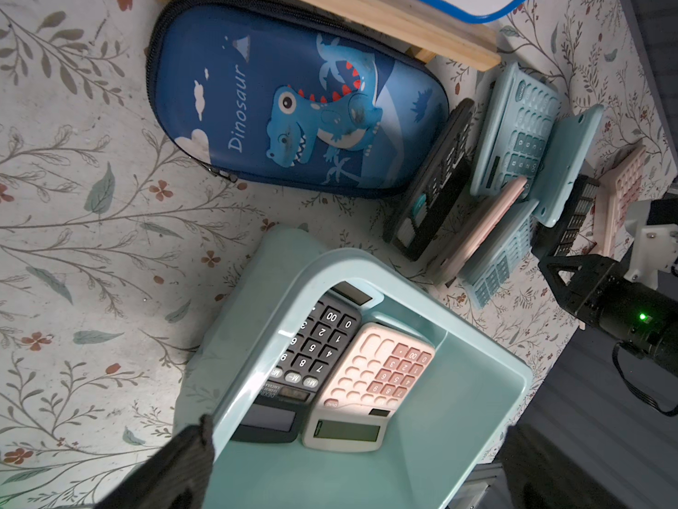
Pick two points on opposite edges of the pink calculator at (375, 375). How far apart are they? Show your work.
True size ≈ 14.6 cm
Edges: (331, 450), (402, 332)
Apparent size = √((402 - 331)² + (450 - 332)²) = 138 px
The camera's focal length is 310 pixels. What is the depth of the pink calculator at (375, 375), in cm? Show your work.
Distance from the camera = focal length · true size / apparent size = 310 · 14.6 / 138 = 32.8 cm
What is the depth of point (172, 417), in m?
0.306
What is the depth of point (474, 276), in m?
0.348
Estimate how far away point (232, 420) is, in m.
0.158
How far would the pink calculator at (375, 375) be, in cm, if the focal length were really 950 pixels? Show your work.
Distance from the camera = focal length · true size / apparent size = 950 · 14.6 / 138 = 100.5 cm
